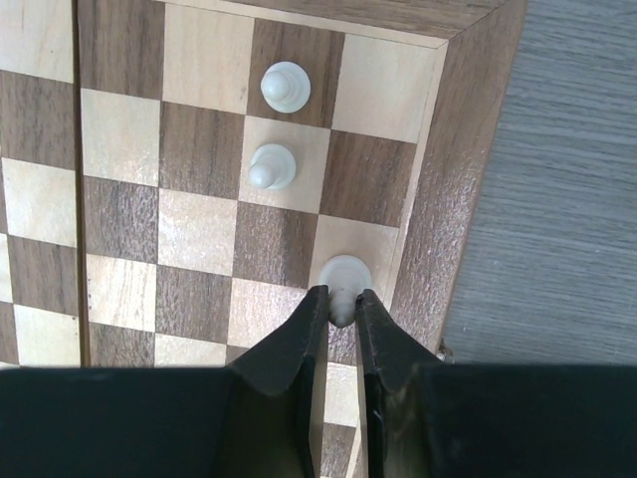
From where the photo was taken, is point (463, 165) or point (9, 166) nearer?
point (463, 165)

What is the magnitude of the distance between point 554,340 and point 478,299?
4.2cm

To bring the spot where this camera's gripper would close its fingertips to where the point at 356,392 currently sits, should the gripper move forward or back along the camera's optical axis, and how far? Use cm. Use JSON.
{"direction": "forward", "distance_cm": 3.1}

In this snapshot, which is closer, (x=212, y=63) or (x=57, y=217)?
(x=212, y=63)

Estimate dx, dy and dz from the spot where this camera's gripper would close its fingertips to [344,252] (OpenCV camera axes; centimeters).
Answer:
(0.2, -1.5, 1.3)

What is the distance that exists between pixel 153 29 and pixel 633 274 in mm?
209

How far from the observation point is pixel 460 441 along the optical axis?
3.0 cm

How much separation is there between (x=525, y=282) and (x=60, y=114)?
193 mm

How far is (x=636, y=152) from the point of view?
160 millimetres

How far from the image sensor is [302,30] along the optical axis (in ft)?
0.459

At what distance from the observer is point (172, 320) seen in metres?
0.179

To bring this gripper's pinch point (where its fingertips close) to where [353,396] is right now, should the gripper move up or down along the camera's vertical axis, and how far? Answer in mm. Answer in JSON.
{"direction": "down", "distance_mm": 47}

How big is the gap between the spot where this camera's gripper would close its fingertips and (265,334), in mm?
44

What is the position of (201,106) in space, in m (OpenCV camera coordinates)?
(-0.040, -0.046, 0.151)

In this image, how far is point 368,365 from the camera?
7.9 cm

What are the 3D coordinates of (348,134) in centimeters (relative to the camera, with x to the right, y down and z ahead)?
(1.1, -3.6, 14.8)

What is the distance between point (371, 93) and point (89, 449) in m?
0.133

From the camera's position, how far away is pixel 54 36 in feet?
0.491

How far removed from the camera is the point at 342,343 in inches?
6.82

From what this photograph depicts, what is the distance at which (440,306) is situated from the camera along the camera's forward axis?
0.164 metres

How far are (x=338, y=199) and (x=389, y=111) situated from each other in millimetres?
35

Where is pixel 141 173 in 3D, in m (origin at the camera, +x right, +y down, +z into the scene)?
(-0.064, -0.024, 0.161)

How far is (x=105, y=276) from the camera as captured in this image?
17.6cm

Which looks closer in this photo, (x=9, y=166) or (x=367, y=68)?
(x=367, y=68)

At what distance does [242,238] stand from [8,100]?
0.094m
